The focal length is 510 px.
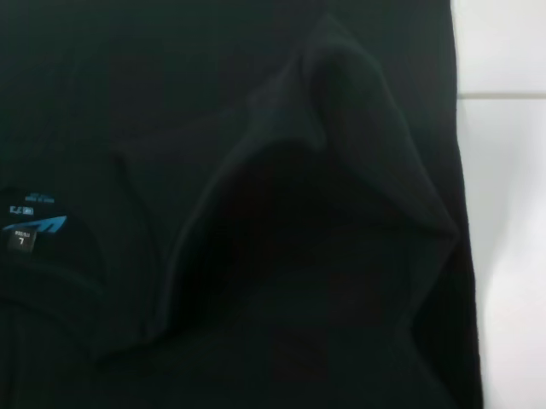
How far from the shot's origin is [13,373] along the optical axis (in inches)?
10.29

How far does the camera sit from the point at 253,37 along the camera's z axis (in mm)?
369

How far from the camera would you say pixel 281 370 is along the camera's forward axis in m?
0.229

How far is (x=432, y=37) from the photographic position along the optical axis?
0.328 m

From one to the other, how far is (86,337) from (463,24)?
0.946ft

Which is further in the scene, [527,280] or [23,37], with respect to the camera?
[23,37]

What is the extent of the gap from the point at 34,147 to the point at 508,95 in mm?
302

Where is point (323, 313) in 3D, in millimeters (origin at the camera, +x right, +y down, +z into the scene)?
(21, 50, 240)

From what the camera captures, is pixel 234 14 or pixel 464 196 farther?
pixel 234 14

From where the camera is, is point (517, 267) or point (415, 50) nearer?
point (517, 267)

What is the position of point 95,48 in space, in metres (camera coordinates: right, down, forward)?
(-0.142, -0.123, 0.406)

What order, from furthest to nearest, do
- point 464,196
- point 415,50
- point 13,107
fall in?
1. point 13,107
2. point 415,50
3. point 464,196

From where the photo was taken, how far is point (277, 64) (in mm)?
346

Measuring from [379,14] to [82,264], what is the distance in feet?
0.814

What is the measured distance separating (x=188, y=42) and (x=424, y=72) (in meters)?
0.174

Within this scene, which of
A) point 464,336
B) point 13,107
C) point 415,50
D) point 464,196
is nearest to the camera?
point 464,336

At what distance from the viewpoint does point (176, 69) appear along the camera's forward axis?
1.210 ft

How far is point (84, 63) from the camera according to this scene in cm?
39.7

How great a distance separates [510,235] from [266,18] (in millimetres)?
232

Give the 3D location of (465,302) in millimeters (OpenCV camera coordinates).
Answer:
(82, 42, 228)

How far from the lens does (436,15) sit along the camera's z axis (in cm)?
33.8

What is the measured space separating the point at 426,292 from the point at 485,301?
24 millimetres

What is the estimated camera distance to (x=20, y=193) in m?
0.334
